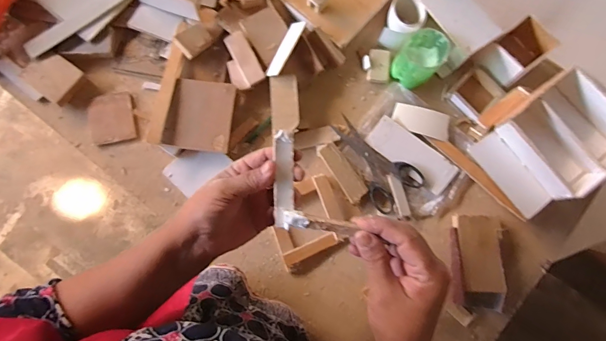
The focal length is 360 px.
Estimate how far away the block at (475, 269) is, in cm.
50.0
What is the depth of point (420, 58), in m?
0.480
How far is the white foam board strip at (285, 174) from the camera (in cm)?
33.6
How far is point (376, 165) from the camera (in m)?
0.519
